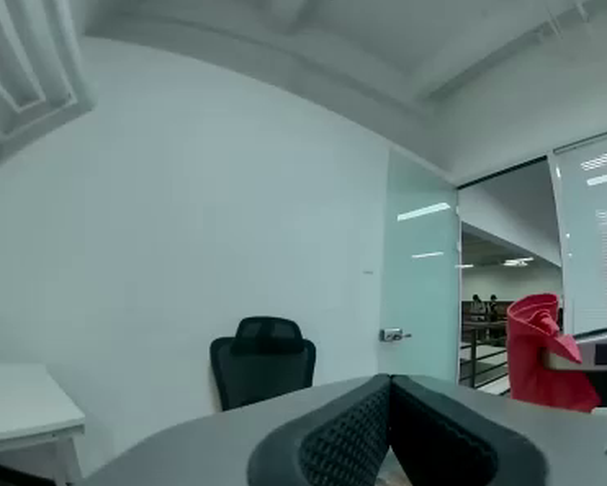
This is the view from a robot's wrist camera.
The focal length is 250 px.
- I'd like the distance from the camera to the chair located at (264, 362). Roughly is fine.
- About 1.2 metres
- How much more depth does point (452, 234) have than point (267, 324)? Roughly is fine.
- About 0.6 metres
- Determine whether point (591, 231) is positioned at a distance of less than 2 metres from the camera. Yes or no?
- Yes
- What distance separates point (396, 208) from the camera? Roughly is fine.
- About 1.8 metres
